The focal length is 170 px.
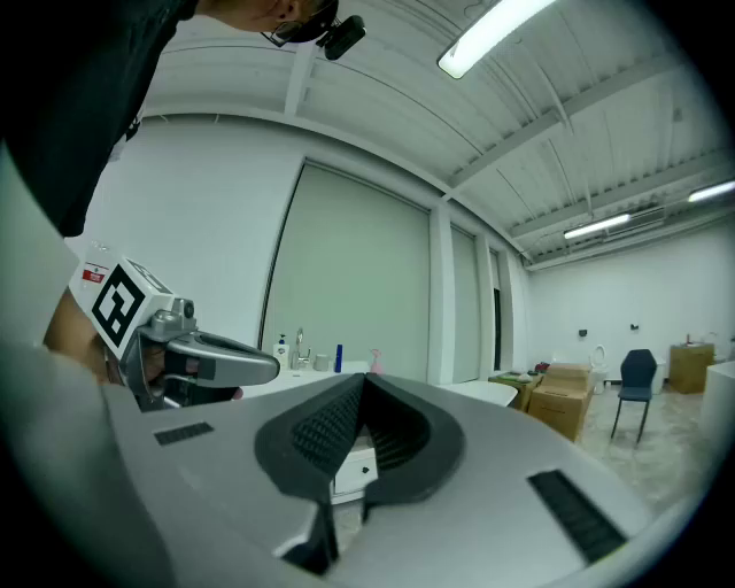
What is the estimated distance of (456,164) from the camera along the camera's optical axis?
1586mm

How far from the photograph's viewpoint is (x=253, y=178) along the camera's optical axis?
0.992 meters

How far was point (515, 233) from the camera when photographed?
2.365 meters

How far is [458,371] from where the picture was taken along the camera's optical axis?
69.60 inches

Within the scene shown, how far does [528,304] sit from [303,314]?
4130 mm

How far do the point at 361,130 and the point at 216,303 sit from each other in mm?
1882

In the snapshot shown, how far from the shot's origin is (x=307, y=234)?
4.230 ft

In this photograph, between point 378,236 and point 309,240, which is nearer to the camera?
point 309,240

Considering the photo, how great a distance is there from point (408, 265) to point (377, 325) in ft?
2.298

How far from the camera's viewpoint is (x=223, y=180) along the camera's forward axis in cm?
88.8

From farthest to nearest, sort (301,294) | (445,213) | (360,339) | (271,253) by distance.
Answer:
(445,213), (360,339), (301,294), (271,253)

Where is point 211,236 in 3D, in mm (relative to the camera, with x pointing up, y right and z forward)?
(336, -966, 830)

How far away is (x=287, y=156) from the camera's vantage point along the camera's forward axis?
3.728 feet

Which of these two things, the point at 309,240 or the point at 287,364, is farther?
the point at 309,240

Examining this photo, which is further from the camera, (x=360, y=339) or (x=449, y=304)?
(x=449, y=304)

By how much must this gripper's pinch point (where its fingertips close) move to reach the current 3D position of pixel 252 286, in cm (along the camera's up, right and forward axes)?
(7.5, -68.3, 81.2)

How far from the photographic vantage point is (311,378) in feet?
2.922

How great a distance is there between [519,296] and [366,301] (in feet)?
9.896

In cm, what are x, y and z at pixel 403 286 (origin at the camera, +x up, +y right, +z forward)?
(3.6, 34.2, 165.8)

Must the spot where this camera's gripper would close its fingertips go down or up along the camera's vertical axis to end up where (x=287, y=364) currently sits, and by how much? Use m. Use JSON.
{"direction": "down", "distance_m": 0.374}

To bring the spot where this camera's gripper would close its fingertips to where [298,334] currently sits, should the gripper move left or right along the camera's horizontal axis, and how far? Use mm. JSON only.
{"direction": "left", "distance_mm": 393}

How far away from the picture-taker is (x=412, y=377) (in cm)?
154.1

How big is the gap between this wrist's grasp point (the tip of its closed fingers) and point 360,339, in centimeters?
129.6

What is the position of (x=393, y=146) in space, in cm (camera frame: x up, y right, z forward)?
(149.1, 25.9, 148.6)

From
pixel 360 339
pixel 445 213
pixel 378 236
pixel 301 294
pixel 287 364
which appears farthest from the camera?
pixel 445 213

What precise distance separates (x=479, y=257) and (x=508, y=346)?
151.7 centimetres

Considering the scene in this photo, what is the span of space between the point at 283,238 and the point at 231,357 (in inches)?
50.23
